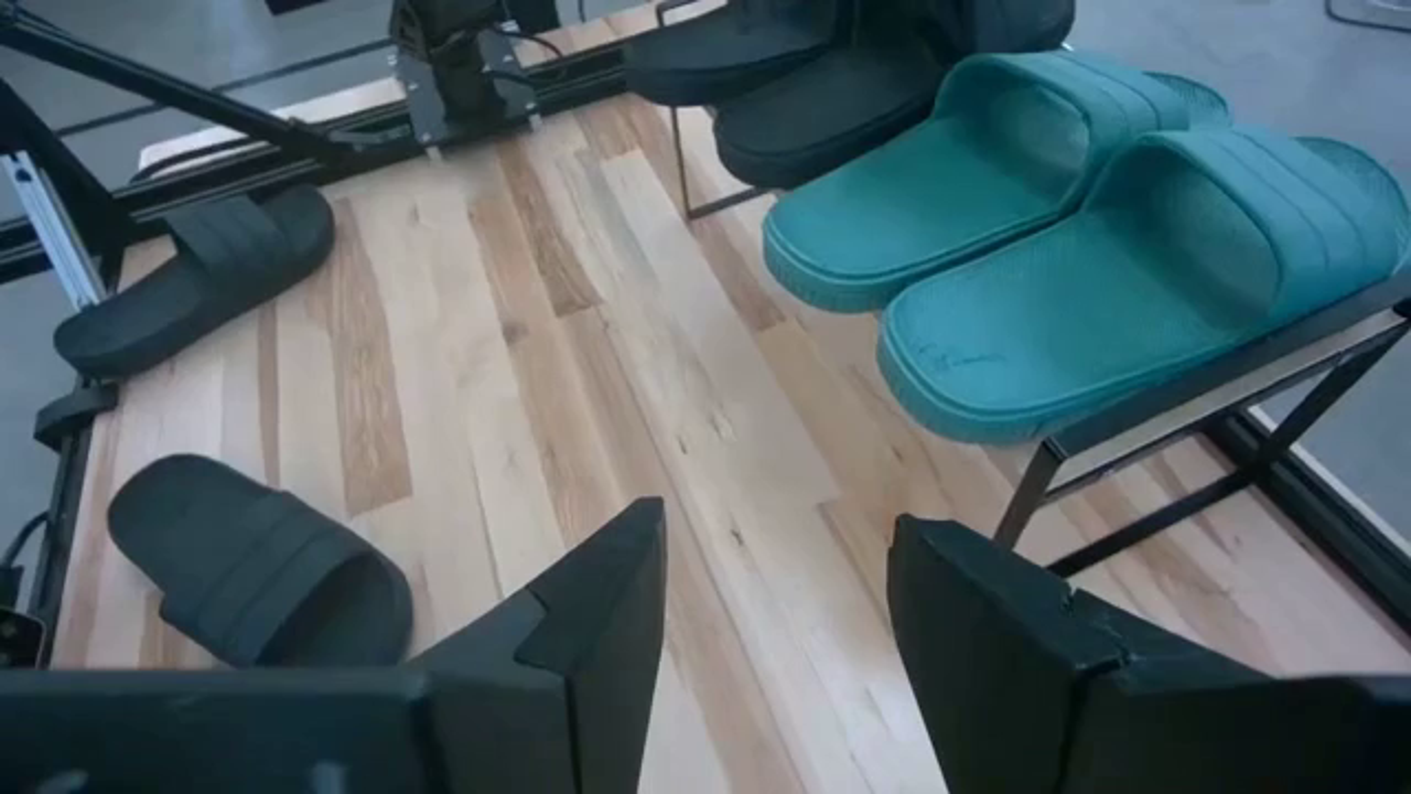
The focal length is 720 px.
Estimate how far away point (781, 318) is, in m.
0.552
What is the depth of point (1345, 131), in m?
1.883
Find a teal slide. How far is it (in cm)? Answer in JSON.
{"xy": [982, 177], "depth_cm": 36.2}
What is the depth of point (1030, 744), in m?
0.067
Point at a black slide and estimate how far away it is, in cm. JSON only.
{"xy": [281, 587], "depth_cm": 39.6}
